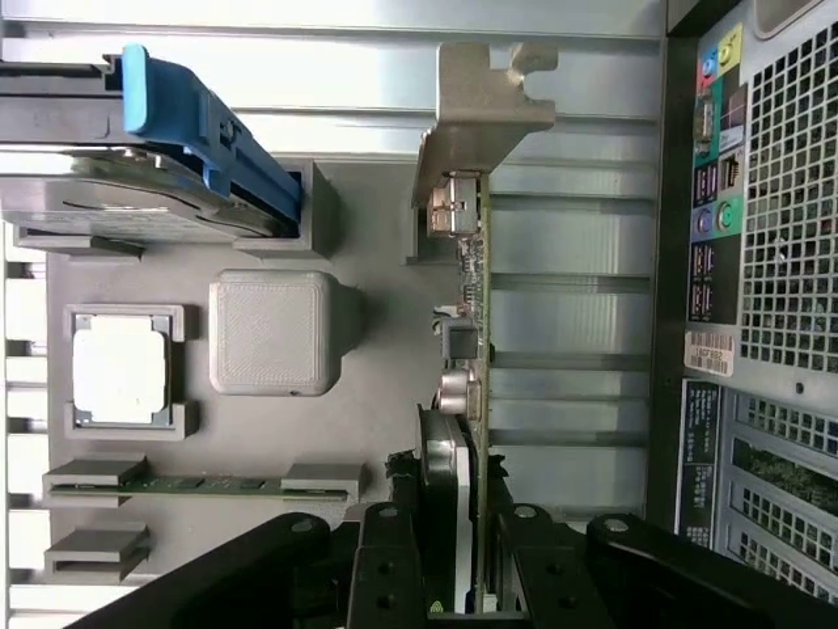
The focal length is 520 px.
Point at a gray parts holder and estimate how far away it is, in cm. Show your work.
Pixel: (283, 326)
Endpoints: (284, 271), (284, 395)
Span in pixels = 395 - 271 = 124 px
Real span ≈ 2.8 cm
Depth = focal length · real span / span in pixels = 520 · 2.8 / 124 = 11.7 cm
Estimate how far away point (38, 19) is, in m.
0.256
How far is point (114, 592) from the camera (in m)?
0.271
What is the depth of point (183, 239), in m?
0.232
